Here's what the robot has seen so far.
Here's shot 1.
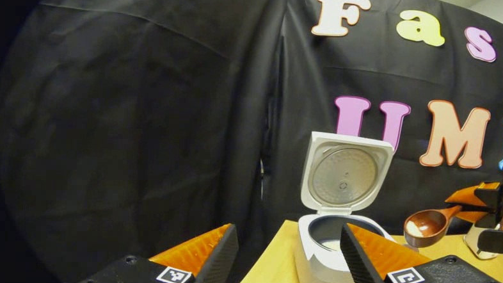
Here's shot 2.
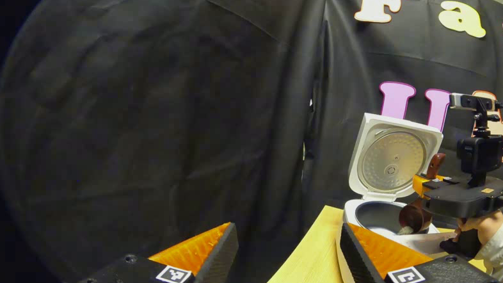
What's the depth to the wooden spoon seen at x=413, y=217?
0.29 meters
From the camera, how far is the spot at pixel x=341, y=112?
0.81 meters
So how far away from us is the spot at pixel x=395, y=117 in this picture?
0.72 meters
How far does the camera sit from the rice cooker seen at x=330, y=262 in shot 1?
0.29 meters
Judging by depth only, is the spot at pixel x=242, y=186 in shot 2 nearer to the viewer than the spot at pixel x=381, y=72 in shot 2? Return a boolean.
true
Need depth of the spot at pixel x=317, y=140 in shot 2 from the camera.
0.86 meters
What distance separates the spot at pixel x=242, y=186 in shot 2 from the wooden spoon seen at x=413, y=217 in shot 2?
0.45 meters
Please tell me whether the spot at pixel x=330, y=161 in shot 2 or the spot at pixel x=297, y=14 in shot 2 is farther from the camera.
the spot at pixel x=330, y=161 in shot 2
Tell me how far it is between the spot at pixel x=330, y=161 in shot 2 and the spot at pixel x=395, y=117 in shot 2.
0.37 meters
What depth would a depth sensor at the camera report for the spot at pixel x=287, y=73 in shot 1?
0.85 meters
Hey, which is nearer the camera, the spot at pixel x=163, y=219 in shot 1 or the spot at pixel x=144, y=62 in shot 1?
the spot at pixel x=144, y=62 in shot 1
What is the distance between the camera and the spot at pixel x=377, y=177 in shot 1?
0.49 meters
